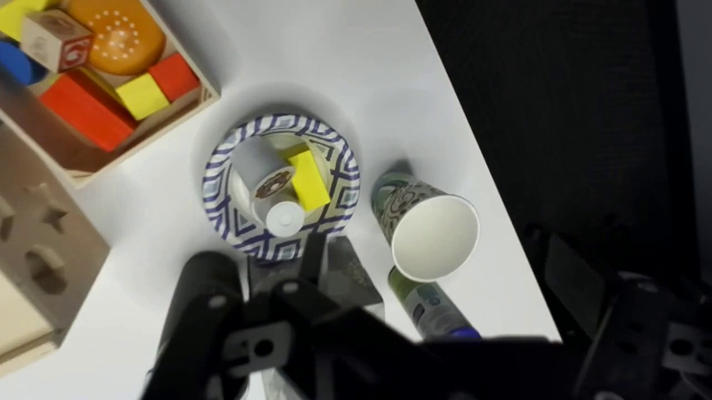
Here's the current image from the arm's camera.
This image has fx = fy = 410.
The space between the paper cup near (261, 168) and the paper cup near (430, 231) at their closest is 3.6 inches.
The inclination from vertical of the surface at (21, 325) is 86°.
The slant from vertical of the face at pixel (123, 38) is 86°.
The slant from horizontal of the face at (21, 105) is 84°.
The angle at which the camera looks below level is 63°.
